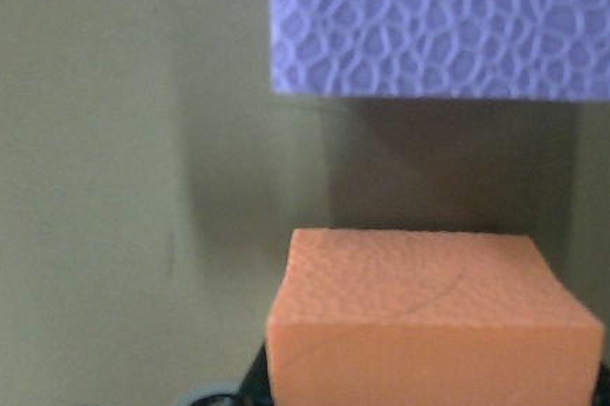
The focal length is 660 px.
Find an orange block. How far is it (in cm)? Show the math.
Location: (433, 355)
Edge pixels: (271, 377), (595, 377)
Apparent span = 595 - 271 = 324 px
Physical span ≈ 5.7 cm
Distance = focal length * physical span / apparent span = 660 * 5.7 / 324 = 11.6 cm
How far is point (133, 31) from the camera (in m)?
0.162
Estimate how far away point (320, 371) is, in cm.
11.6
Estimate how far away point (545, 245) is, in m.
0.173
